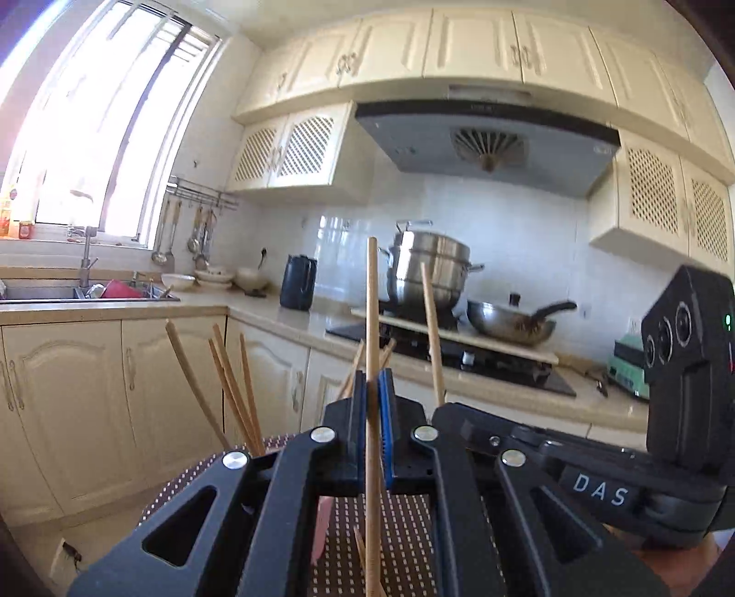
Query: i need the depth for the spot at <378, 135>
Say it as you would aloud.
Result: Ninety-two centimetres.
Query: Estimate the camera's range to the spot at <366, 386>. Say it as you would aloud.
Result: Eleven centimetres.
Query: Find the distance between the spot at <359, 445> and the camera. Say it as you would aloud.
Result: Eight centimetres.
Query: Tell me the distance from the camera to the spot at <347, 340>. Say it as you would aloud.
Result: Eighty-one centimetres.
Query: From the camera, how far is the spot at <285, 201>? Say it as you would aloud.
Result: One hundred forty-four centimetres.
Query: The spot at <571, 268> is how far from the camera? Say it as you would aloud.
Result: Ninety-six centimetres.
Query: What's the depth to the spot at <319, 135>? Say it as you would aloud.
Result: One hundred nine centimetres.
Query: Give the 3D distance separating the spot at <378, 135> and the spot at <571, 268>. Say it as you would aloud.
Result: Ninety-four centimetres.
